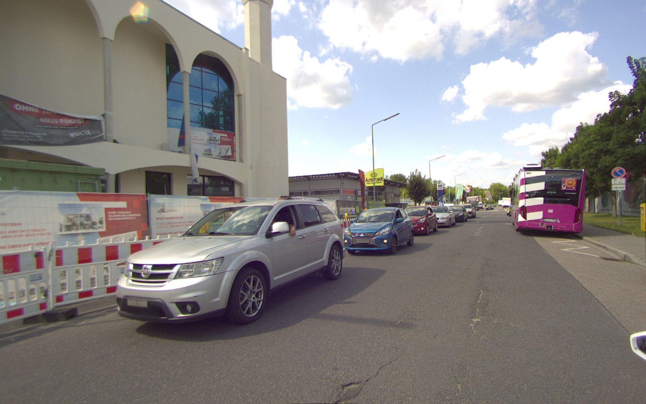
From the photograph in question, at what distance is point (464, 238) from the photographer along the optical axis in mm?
13614

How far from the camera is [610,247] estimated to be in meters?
10.8

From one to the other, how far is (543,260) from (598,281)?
7.37ft

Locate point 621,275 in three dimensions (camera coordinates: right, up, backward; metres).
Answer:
(6.20, -1.42, -6.93)

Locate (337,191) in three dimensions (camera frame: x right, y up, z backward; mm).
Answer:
(1316, 1289, -34800)

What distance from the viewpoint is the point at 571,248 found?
1082 centimetres

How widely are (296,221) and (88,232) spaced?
4529 mm

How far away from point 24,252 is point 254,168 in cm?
1886

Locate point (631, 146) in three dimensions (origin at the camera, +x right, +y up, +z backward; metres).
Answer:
(18.26, 3.32, -19.75)

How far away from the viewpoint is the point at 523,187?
1586 centimetres

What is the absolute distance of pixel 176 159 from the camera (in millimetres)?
17360

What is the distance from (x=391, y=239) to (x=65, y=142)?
1288 cm

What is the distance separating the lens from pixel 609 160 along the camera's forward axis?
21.0m

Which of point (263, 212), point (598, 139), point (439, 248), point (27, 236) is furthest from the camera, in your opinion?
point (598, 139)

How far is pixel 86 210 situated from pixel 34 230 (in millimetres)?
976

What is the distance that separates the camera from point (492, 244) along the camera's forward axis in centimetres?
1141

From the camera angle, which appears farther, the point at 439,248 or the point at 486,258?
the point at 439,248

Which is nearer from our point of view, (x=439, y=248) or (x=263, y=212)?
(x=263, y=212)

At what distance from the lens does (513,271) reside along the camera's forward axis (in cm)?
711

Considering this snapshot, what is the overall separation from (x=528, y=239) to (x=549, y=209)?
10.4 ft

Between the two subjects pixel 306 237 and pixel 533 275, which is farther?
pixel 533 275

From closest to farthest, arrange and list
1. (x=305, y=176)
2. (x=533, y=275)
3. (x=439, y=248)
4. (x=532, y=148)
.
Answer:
(x=533, y=275) < (x=439, y=248) < (x=305, y=176) < (x=532, y=148)

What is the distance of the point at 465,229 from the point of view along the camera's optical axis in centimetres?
1769
